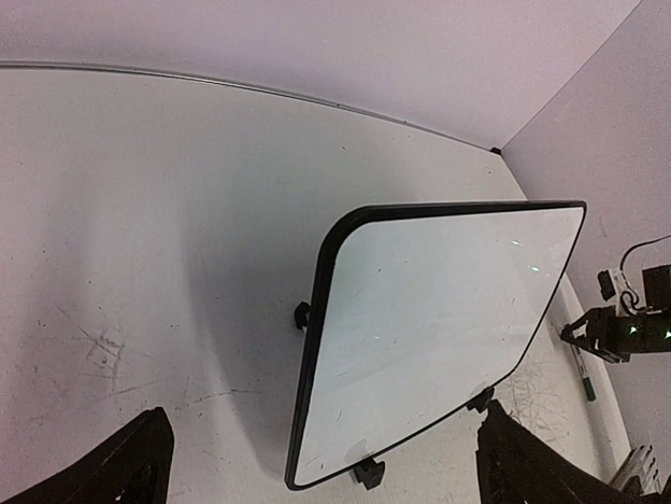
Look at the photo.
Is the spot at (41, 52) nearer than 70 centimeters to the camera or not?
yes
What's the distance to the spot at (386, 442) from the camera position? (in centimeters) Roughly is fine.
26
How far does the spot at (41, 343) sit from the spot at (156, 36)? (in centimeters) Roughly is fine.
42
